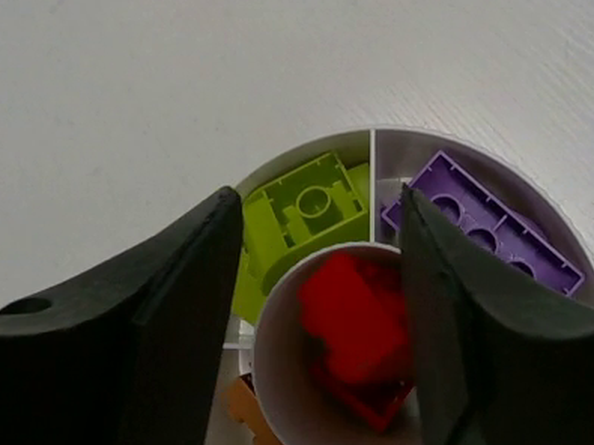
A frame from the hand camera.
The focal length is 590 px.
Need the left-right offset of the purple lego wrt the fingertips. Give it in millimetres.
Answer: 61 right
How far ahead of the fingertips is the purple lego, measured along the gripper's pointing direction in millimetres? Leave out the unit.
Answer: 19
